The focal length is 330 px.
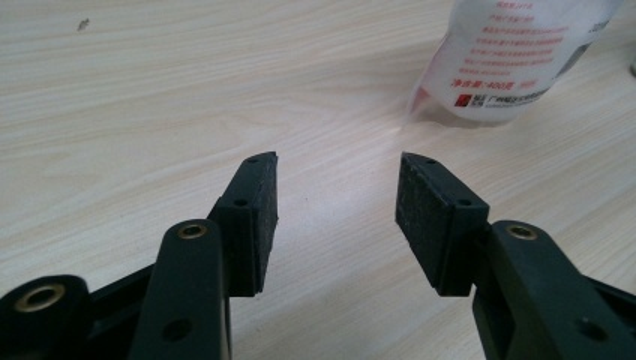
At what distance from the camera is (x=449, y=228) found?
0.08 m

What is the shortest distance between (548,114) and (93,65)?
316 mm

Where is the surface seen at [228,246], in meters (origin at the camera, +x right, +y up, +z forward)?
(-0.022, -0.016, 0.080)

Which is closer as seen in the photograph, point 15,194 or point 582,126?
point 15,194

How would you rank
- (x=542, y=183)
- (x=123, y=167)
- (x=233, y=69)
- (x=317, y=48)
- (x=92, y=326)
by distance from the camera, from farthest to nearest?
(x=317, y=48) > (x=233, y=69) > (x=542, y=183) > (x=123, y=167) > (x=92, y=326)

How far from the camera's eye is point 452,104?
0.638ft

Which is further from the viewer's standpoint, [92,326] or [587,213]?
[587,213]

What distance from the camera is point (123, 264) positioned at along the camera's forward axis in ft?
0.45

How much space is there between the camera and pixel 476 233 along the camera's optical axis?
7.9cm

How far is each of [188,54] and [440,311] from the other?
0.22 metres

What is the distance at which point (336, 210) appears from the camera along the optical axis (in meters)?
0.17

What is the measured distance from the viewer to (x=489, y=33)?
0.16 m

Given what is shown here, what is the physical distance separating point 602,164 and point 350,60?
0.18 meters

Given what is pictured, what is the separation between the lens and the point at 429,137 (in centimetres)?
20.7

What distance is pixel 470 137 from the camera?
0.21m

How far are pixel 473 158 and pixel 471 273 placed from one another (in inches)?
5.47

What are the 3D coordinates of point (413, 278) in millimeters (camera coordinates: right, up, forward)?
(44, -45, 151)
